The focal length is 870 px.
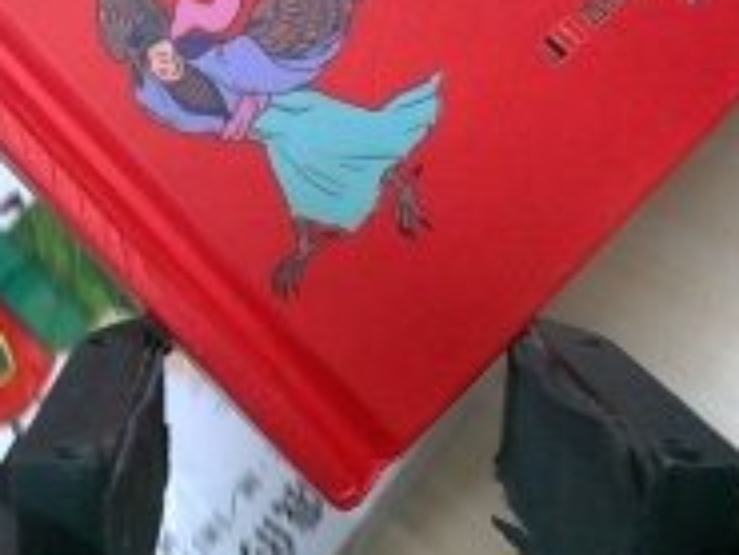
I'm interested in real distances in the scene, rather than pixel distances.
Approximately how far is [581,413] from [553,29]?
4.2 centimetres

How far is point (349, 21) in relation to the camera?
9.0 centimetres

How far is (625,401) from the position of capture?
7.8cm

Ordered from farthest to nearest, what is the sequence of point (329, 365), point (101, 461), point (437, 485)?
point (437, 485), point (329, 365), point (101, 461)

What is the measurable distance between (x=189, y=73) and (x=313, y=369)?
32 mm

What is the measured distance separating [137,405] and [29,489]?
0.048 ft

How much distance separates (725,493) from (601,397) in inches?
0.54

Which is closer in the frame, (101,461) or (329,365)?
(101,461)

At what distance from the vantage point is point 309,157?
8.8cm

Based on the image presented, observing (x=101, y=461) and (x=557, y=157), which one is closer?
(x=101, y=461)

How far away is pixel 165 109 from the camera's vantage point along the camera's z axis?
0.277ft

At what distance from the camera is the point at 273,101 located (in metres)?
0.087

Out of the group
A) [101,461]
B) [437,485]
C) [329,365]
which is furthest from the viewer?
[437,485]

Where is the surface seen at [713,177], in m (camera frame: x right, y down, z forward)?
(0.066, -0.019, 0.179)

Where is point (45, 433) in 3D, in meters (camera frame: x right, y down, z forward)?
(-0.027, 0.013, 0.068)

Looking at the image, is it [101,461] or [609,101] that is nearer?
[101,461]

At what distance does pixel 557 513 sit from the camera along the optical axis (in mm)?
83

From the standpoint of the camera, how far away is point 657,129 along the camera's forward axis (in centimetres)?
9.8

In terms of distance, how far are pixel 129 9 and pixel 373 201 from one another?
1.20 inches

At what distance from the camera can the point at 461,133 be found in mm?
92

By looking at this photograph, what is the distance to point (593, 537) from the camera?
0.076 metres

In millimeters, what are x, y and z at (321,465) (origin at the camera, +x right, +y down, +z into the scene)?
(-5, 19, 85)
